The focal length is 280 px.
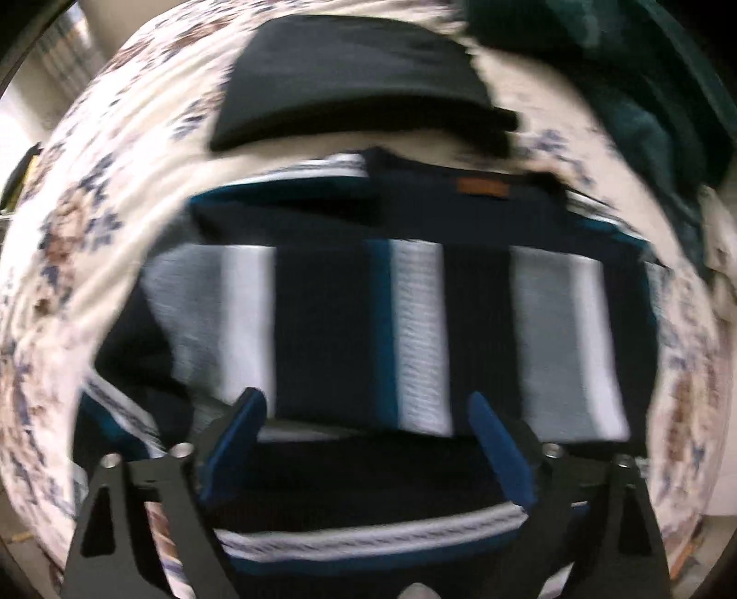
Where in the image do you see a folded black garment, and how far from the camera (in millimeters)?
(355,78), 203 millimeters

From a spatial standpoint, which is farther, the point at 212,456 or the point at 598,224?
the point at 598,224

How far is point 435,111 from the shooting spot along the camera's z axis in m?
0.226

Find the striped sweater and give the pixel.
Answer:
[415,322]

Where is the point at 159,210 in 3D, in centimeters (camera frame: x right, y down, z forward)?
(-20.9, -10.5, 22.1)

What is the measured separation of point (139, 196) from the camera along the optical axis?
22.4 cm

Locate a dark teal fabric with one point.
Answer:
(646, 91)

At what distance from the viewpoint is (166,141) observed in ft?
0.786

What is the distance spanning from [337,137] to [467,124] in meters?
0.137

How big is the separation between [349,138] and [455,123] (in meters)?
0.113

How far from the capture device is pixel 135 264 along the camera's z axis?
0.688 feet

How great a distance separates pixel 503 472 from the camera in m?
0.077

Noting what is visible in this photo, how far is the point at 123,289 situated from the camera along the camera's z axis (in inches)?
8.01

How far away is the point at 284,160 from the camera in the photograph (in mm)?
235

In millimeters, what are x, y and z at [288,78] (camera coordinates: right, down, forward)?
(-78, -239, 207)

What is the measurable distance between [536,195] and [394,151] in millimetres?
150

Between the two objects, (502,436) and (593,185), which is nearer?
(502,436)

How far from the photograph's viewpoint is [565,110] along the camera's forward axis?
0.883 feet

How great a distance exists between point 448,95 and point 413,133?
5.9cm
